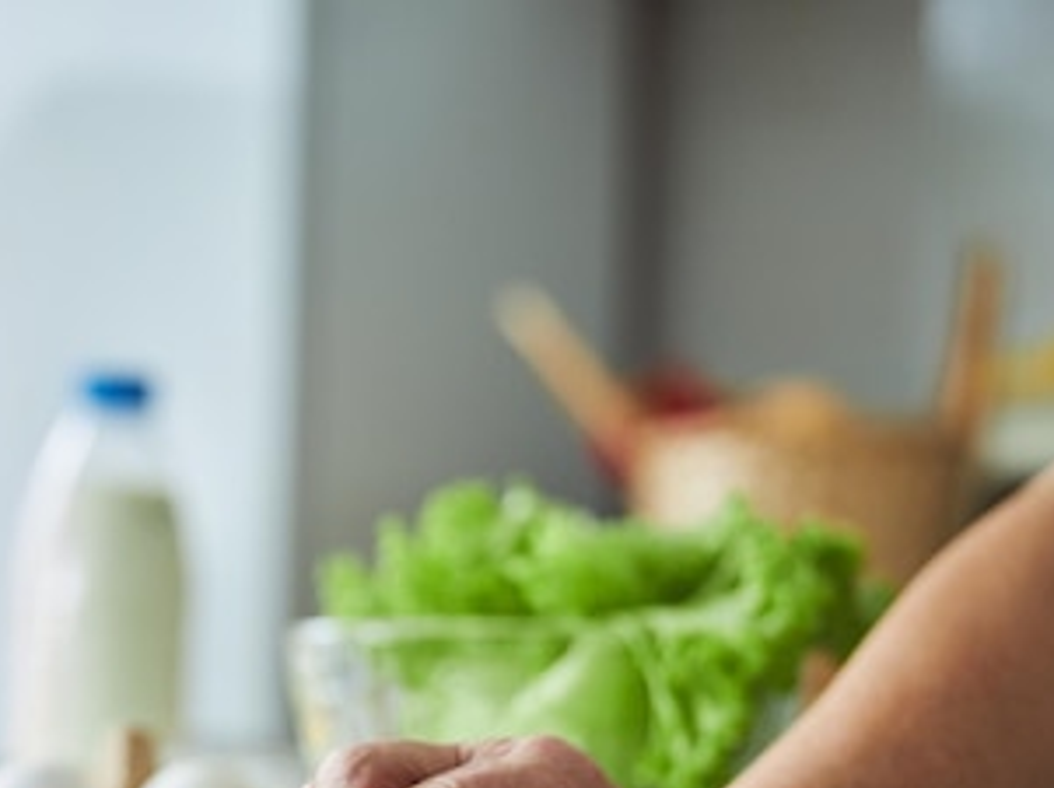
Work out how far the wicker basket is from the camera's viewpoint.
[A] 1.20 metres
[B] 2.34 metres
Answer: [B] 2.34 metres
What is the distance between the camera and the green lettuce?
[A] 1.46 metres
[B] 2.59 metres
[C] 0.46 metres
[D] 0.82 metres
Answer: [A] 1.46 metres
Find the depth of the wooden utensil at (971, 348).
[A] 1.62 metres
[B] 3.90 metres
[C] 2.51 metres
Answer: [C] 2.51 metres
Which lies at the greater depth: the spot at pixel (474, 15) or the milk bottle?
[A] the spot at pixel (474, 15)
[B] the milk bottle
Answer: [A] the spot at pixel (474, 15)
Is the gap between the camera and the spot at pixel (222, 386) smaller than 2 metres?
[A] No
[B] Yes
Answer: [A] No
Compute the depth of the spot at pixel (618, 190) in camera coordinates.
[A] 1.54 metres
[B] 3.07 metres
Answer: [B] 3.07 metres
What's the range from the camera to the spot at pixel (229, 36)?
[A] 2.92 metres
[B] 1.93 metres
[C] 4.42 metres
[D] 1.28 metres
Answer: [A] 2.92 metres
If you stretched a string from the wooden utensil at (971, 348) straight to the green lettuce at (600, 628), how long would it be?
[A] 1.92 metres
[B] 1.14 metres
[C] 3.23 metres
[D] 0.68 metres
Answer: [B] 1.14 metres
